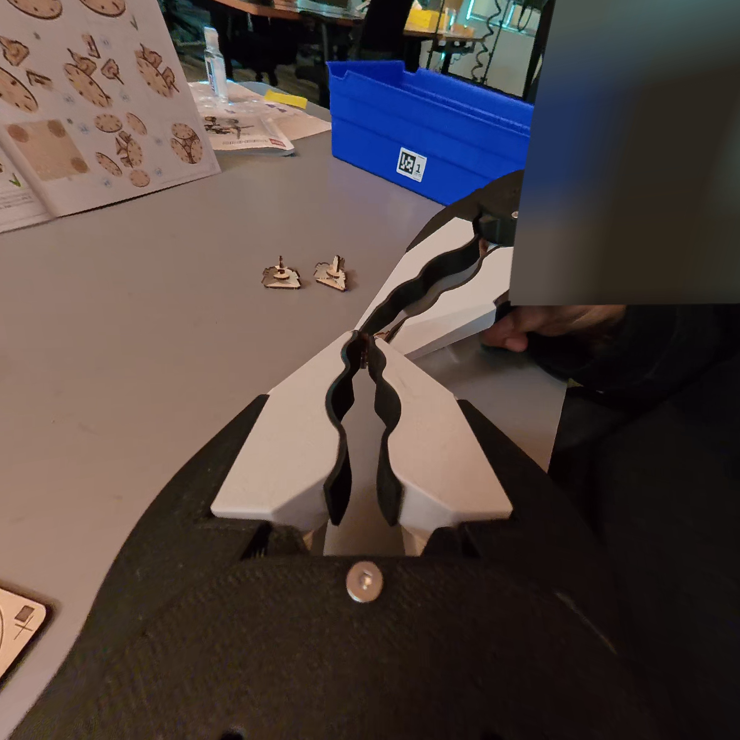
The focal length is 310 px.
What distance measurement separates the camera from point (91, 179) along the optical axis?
0.28m

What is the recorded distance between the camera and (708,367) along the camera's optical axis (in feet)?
0.71

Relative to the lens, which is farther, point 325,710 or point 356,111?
point 356,111

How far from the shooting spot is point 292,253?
0.995ft

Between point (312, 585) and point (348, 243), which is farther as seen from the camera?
point (348, 243)

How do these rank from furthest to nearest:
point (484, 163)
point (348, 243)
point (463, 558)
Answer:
point (484, 163) → point (348, 243) → point (463, 558)

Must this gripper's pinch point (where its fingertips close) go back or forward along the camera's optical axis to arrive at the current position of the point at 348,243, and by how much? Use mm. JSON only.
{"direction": "forward", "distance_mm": 179}

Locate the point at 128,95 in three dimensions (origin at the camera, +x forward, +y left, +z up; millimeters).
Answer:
(291, 227, 257)

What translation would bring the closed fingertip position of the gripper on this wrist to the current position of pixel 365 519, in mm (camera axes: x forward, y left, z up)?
(12, 2, -94)

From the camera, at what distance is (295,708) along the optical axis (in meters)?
0.04

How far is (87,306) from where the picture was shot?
22.0cm

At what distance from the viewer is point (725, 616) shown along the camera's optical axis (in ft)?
0.44

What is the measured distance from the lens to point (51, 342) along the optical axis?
0.20 metres

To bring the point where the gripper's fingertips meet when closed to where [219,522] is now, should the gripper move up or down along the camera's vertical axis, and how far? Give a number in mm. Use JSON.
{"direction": "down", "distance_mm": 45}

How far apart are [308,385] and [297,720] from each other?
0.07m

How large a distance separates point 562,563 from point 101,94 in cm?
44.8

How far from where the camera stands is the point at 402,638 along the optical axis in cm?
4.4

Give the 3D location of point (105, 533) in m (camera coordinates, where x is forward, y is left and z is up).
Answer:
(0.142, 0.121, -0.075)

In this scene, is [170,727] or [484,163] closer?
[170,727]

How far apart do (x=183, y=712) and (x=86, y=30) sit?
0.45 metres

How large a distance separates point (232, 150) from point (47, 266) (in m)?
0.28

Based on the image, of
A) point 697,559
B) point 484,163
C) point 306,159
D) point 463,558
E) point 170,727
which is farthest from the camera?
point 306,159

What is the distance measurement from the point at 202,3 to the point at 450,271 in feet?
8.91

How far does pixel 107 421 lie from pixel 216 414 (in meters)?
0.06

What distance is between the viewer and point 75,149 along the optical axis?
0.884 ft

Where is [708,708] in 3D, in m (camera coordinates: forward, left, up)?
(0.122, -0.133, -0.133)

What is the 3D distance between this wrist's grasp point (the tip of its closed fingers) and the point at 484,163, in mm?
349
